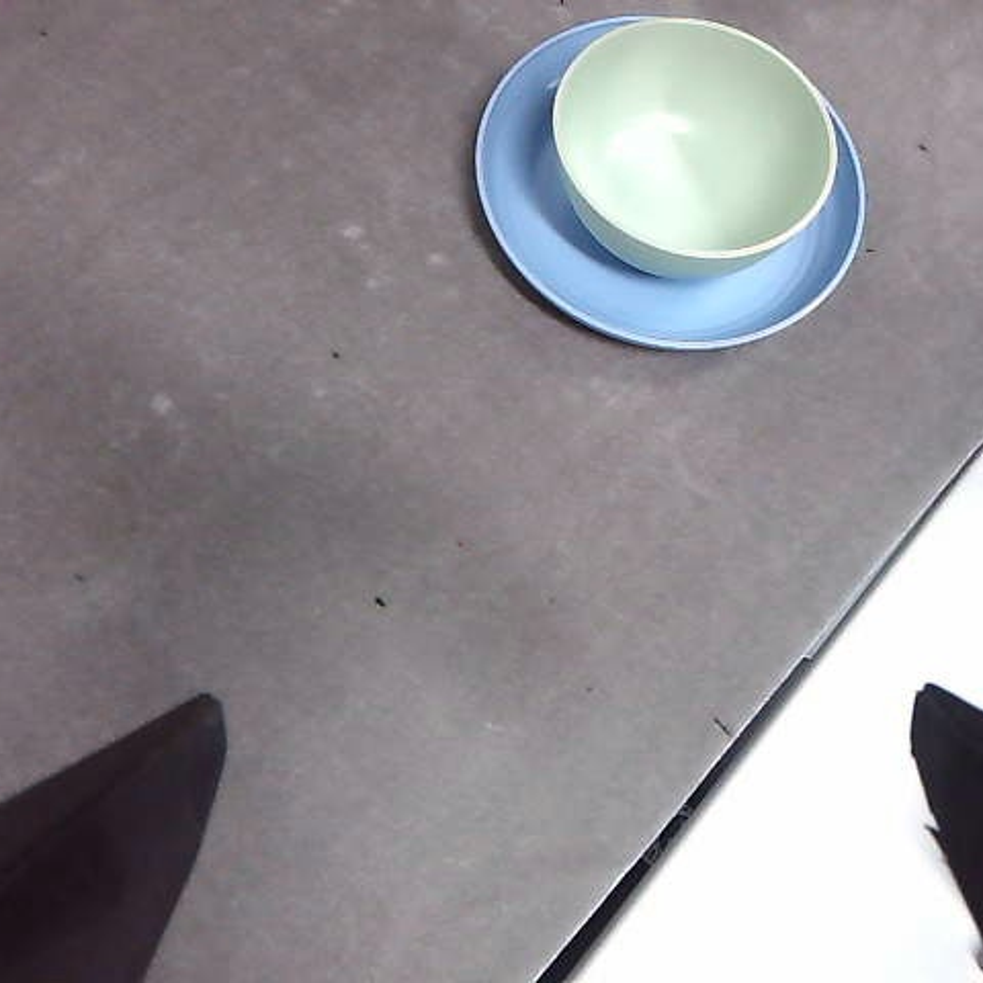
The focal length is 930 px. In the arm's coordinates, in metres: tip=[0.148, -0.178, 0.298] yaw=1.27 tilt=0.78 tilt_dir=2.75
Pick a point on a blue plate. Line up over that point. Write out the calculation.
Blue plate: at (642, 308)
Spot straight below the gripper: (519, 842)
Gap right in the picture ≈ 0.056 m
Gap up in the picture ≈ 0.249 m
Picture right, in the arm's axes = (cos(yaw), sin(yaw)) = (cos(1.27), sin(1.27)) = (0.296, 0.955)
Picture up, in the arm's axes = (-sin(yaw), cos(yaw)) = (-0.955, 0.296)
Move = gap right × picture right + gap up × picture up = 0.056 × (0.296, 0.955) + 0.249 × (-0.955, 0.296) = (-0.221, 0.127) m
New position = tip + move = (0.148, -0.178) + (-0.221, 0.127) = (-0.073, -0.051) m
Length of the move = √((-0.221)² + 0.127²) = 0.255 m
Already lined up (within 0.02 m)? 0.255 ≥ 0.02, so no
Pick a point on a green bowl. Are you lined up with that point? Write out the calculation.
Green bowl: at (695, 134)
Spot straight below the gripper: (519, 842)
Gap right in the picture ≈ 0.086 m
Gap up in the picture ≈ 0.352 m
Picture right, in the arm's axes = (cos(yaw), sin(yaw)) = (cos(1.27), sin(1.27)) = (0.296, 0.955)
Picture up, in the arm's axes = (-sin(yaw), cos(yaw)) = (-0.955, 0.296)
Move = gap right × picture right + gap up × picture up = 0.086 × (0.296, 0.955) + 0.352 × (-0.955, 0.296) = (-0.311, 0.186) m
New position = tip + move = (0.148, -0.178) + (-0.311, 0.186) = (-0.163, 0.008) m
Length of the move = √((-0.311)² + 0.186²) = 0.362 m
Lined up (within 0.02 m)? 0.362 ≥ 0.02, so no
